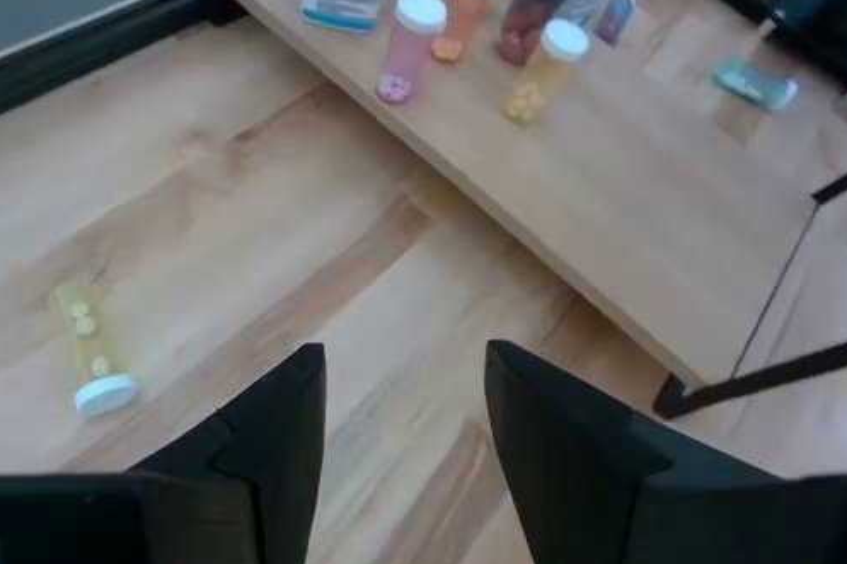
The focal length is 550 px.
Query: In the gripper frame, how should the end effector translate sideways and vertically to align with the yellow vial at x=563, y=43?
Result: right by 10.3 centimeters, then up by 7.0 centimeters
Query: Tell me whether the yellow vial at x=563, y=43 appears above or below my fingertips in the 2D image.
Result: above
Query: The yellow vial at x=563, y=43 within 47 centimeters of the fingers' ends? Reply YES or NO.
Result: YES
